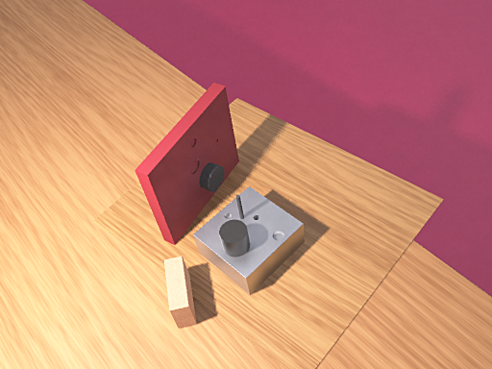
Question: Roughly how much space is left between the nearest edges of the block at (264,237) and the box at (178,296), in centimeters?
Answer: 3.9

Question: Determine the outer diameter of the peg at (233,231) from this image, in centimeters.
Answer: 4.2

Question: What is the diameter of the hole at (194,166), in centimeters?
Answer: 2.6

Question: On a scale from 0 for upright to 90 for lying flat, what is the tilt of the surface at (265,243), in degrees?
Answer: 90

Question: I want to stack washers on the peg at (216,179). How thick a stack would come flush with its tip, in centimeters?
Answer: 2.0

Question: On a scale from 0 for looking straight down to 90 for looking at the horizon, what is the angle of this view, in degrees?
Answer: 40

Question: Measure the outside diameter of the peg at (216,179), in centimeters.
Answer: 4.7

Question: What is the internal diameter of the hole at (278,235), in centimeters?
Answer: 1.8

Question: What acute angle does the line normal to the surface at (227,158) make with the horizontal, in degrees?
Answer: 0

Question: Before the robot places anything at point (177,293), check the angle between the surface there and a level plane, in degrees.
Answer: 0

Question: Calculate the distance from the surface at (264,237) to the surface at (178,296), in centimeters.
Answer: 15.8

